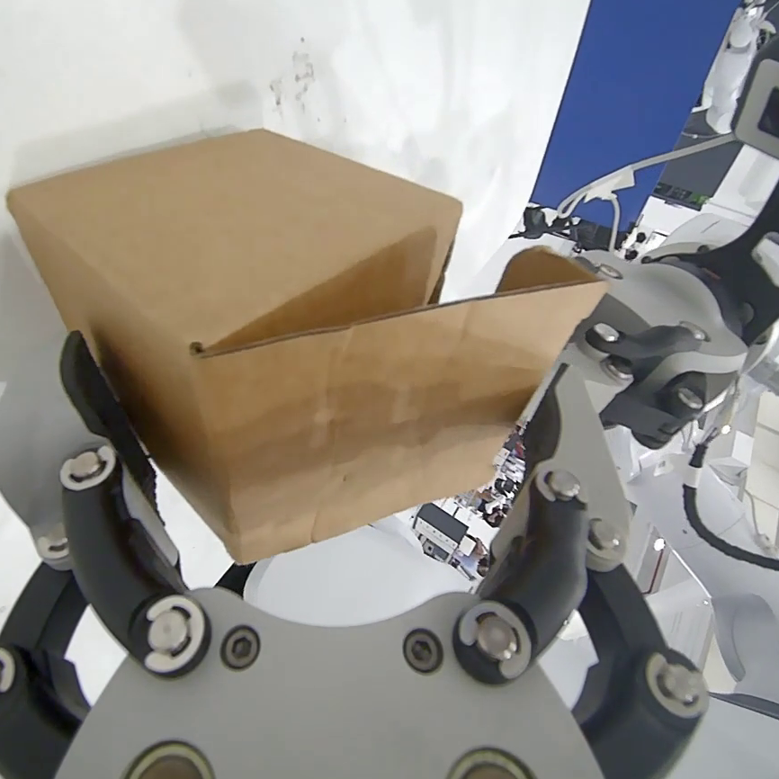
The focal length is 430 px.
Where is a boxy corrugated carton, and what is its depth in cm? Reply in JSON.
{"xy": [235, 240], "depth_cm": 8.6}
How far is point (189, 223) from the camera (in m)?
0.09
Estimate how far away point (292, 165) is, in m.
0.12
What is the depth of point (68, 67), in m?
0.10
